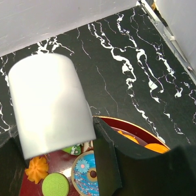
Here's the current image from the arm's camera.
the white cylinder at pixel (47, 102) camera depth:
0.102 m
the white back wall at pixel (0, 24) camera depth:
0.336 m
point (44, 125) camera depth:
0.097 m
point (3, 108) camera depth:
0.337 m
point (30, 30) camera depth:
0.373 m
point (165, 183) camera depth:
0.043 m
